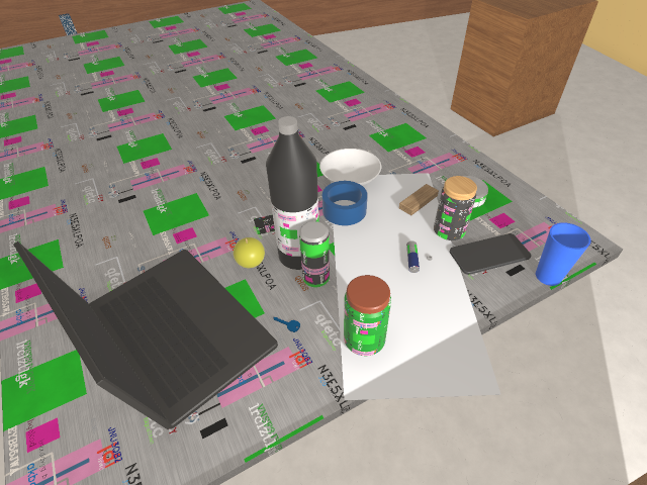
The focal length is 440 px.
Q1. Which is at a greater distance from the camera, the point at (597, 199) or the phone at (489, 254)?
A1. point at (597, 199)

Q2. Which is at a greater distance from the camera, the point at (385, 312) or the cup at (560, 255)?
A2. cup at (560, 255)

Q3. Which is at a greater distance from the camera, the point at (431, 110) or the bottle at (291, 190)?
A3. point at (431, 110)

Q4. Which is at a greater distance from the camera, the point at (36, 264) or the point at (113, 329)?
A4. point at (113, 329)

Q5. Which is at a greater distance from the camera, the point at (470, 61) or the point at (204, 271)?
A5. point at (470, 61)

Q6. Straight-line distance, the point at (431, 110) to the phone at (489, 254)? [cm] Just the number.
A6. 189.2

